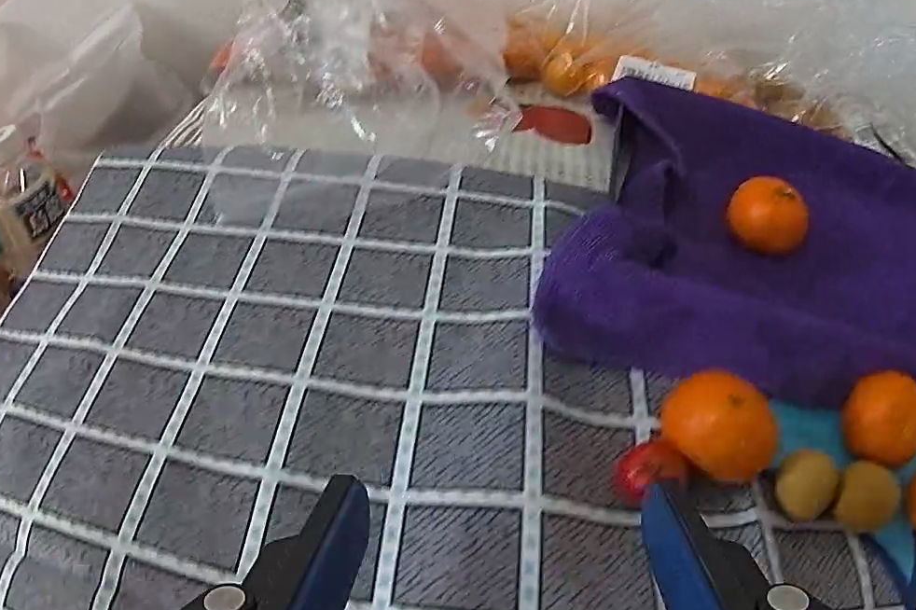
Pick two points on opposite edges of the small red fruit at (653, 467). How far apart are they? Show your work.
True size ≈ 2.3 cm
Edge pixels: (614, 485), (681, 455)
Size in pixels = √((681 - 614)² + (485 - 455)²) = 73 px
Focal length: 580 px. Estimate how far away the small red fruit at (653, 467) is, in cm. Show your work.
Depth = focal length × true size / size in pixels = 580 × 2.3 / 73 = 18.3 cm
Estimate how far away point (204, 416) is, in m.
0.185
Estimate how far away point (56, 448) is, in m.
0.160
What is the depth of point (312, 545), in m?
0.086
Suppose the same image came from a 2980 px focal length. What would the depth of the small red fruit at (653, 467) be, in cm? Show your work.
Depth = focal length × true size / size in pixels = 2980 × 2.3 / 73 = 93.9 cm
